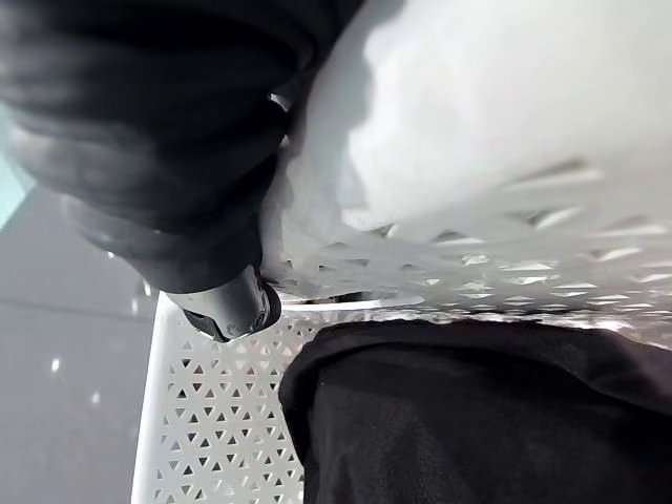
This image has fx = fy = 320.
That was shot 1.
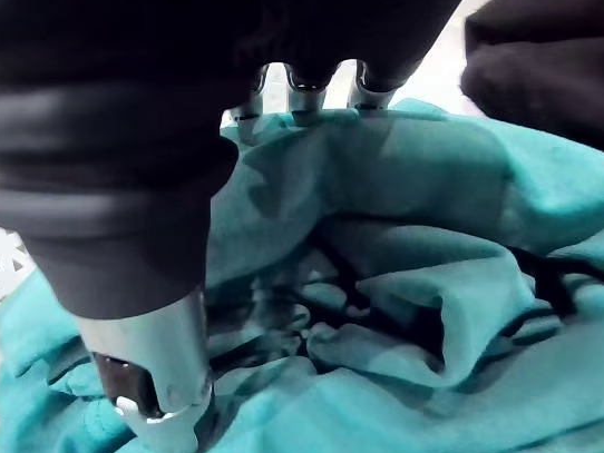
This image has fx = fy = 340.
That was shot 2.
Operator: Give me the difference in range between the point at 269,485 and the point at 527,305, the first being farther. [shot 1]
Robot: Approx. 4 inches
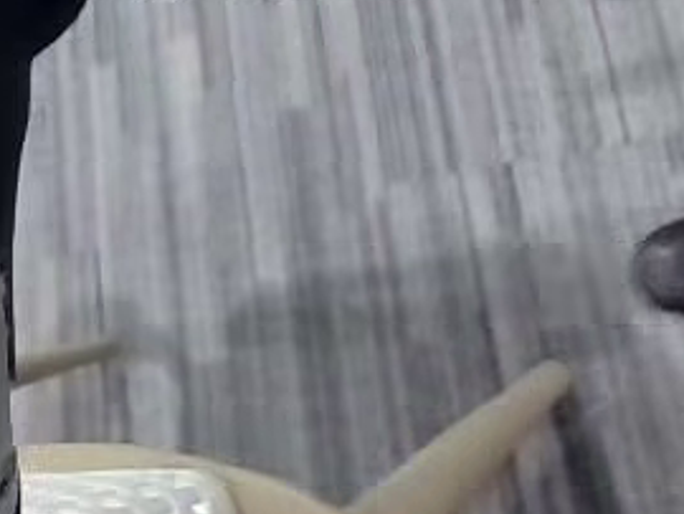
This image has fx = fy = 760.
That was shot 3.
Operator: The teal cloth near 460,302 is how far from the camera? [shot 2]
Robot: Approx. 3 inches
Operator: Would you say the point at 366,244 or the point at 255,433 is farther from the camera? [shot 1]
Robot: The point at 255,433
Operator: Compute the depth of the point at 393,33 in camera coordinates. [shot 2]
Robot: Approx. 3 inches
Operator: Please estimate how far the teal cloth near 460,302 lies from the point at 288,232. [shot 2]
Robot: Approx. 2 inches
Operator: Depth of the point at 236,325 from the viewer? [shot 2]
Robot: Approx. 4 inches
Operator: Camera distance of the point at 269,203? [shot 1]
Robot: Approx. 3 inches
